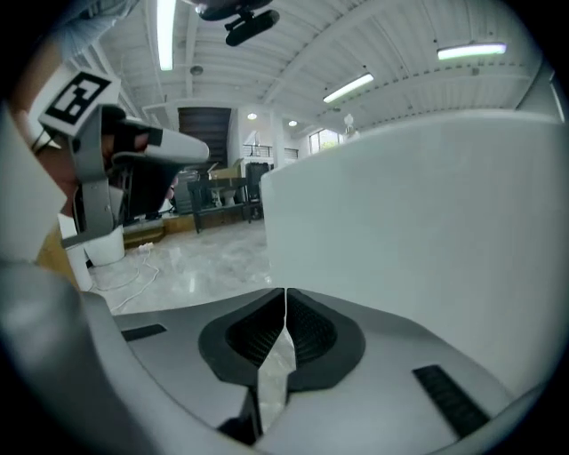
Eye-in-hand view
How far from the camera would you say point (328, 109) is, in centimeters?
About 312.2 centimeters.
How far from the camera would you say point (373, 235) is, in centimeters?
About 13.3 centimeters.
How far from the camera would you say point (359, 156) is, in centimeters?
About 12.7 centimeters.
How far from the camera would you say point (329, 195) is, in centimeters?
About 17.7 centimeters.
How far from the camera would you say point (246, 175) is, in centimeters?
About 301.9 centimeters.
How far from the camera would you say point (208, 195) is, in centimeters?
About 275.5 centimeters.
